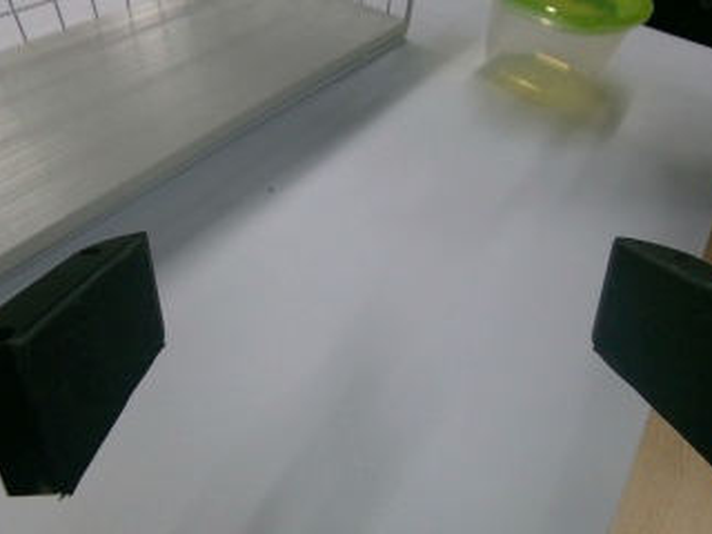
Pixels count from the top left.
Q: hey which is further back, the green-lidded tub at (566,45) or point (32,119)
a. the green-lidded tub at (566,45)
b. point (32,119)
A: a
